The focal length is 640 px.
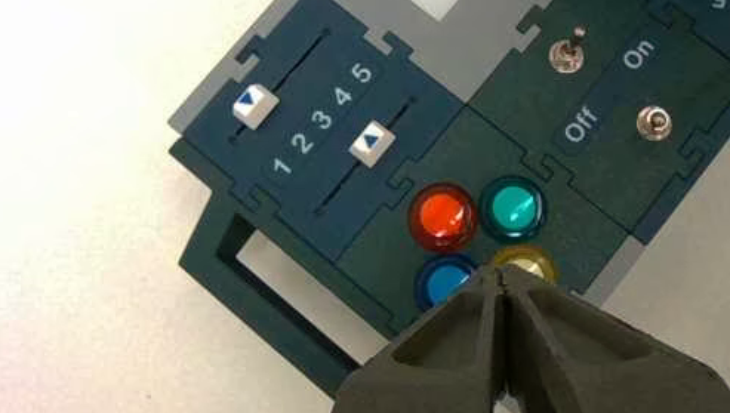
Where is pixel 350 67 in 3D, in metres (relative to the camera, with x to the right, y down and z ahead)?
(-0.006, -0.069, 0.317)

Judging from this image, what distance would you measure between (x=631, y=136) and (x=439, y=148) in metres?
0.093

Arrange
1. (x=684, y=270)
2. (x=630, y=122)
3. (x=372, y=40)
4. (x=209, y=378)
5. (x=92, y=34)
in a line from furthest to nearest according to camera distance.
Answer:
(x=92, y=34) > (x=209, y=378) > (x=684, y=270) > (x=372, y=40) > (x=630, y=122)

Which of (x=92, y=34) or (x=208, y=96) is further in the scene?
(x=92, y=34)

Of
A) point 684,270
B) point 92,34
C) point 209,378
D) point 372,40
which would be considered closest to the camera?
point 372,40

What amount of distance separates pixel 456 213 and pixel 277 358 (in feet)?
0.536

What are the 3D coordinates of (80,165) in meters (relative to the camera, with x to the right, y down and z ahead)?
(-0.175, -0.027, 0.427)

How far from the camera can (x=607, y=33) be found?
29.9 cm

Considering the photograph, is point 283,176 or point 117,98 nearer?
point 283,176

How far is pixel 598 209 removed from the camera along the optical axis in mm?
291

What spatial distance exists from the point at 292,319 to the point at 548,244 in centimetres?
12.5

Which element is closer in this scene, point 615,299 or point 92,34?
point 615,299

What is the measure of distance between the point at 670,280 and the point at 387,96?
0.669ft

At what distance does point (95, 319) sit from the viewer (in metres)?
0.415

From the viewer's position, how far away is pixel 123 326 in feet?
1.351

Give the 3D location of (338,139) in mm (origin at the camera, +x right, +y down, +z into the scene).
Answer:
(-12, -32, 314)

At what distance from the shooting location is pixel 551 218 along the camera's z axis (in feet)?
0.966

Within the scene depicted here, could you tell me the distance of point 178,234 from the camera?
412mm

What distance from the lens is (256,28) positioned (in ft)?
1.071

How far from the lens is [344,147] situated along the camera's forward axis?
313 mm

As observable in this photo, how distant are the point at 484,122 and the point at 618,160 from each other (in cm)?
6.6

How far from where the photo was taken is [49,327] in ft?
1.375

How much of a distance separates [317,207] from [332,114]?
1.81 inches
